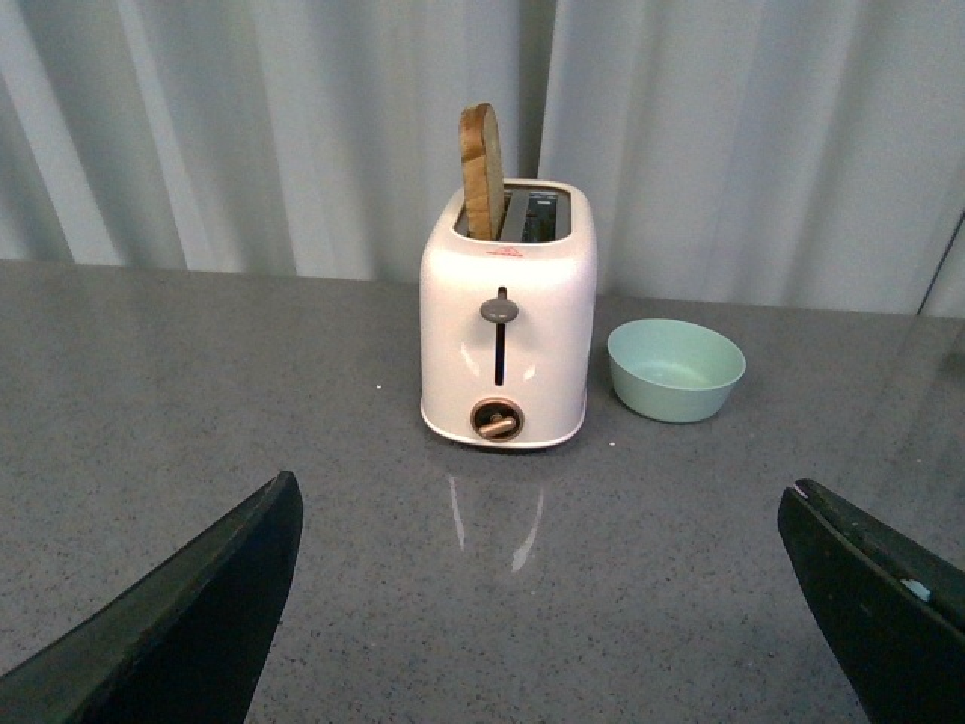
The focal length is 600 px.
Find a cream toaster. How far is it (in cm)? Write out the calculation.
Pixel: (504, 302)
Endpoints: (421, 308), (592, 318)
Size in the image = √((592 − 421)² + (318 − 308)²) = 171 px
Physical size ≈ 11.9 cm
Distance from the camera = focal length × physical size ÷ size in the image = 600 × 11.9 ÷ 171 = 41.8 cm
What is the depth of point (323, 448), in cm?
48.2
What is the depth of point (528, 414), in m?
0.438
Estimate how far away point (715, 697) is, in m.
0.312
